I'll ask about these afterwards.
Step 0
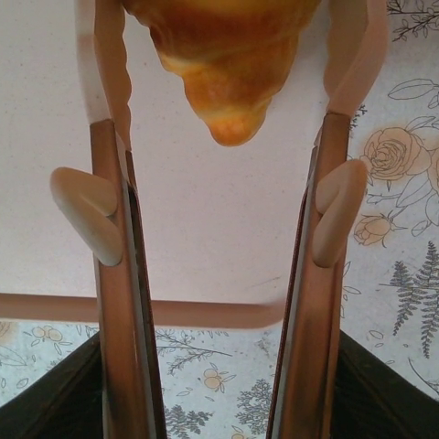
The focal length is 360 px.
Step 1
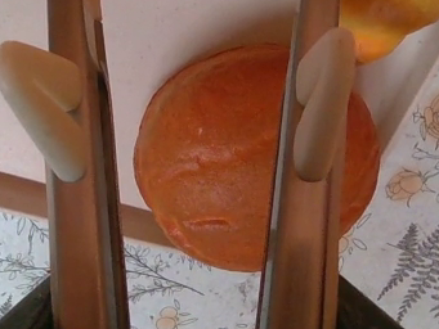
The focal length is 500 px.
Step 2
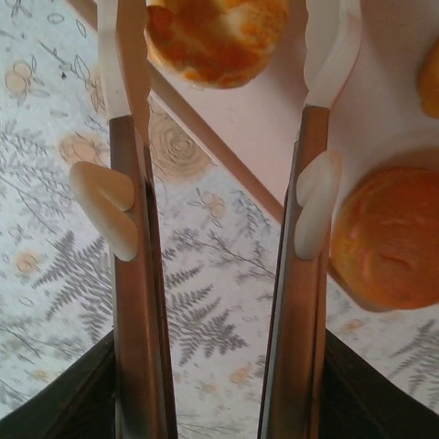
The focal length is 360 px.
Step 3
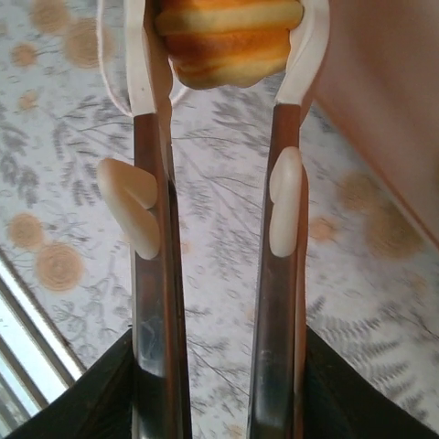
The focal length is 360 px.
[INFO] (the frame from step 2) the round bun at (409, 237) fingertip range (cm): 15
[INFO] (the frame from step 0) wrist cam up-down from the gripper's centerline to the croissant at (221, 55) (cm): up by 7
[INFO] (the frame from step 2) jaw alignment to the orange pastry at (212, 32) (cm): left by 0, up by 8
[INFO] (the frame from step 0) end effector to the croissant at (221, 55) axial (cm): 6
